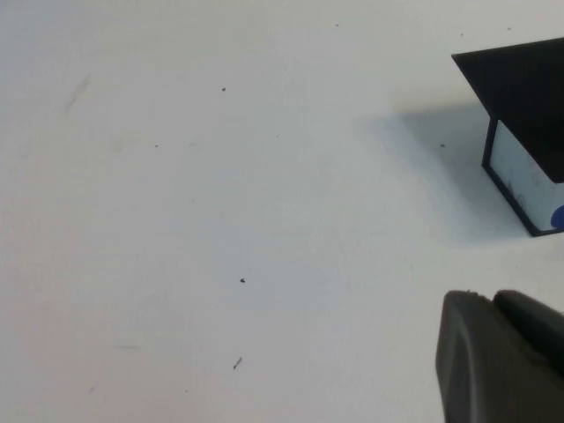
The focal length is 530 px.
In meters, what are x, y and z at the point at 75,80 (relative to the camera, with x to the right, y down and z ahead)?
(-0.204, -0.139, 0.538)

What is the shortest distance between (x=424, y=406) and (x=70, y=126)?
379 mm

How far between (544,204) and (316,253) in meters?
0.13

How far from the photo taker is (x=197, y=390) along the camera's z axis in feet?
0.90

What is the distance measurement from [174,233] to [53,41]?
381 millimetres

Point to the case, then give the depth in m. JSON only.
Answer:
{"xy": [524, 114], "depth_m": 0.311}

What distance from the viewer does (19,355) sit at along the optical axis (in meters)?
0.30

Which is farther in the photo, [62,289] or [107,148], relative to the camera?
[107,148]

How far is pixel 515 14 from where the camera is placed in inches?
20.48

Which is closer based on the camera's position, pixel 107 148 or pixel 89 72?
pixel 107 148

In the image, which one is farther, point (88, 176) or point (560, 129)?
point (88, 176)

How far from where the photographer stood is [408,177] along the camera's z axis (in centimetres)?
37.1

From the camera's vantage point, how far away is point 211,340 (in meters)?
0.30

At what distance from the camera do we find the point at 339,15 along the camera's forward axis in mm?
570

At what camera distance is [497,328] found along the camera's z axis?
9.3 cm

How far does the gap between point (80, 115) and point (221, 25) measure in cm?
19.7

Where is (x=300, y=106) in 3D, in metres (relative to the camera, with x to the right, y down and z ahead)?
(0.019, -0.096, 0.454)

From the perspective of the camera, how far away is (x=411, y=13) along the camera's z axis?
21.65 inches
